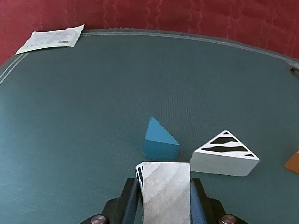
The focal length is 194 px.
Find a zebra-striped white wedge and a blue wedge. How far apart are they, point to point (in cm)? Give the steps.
Zebra-striped white wedge: pixel (224, 155), depth ≈ 14.7 cm
Blue wedge: pixel (159, 143), depth ≈ 14.9 cm
Offset in the image plane ≈ 5.2 cm
Depth offset = 14.9 − 14.7 = 0.2 cm
Distance = √(offset in the image plane² + depth offset²) = √(5.2² + 0.2²) = 5.2 cm
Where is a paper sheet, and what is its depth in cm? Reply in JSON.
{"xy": [51, 38], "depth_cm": 32.6}
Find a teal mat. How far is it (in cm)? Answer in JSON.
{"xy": [39, 163], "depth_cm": 15.1}
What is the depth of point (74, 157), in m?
0.162
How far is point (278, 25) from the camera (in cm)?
38.7
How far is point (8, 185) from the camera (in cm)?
12.9
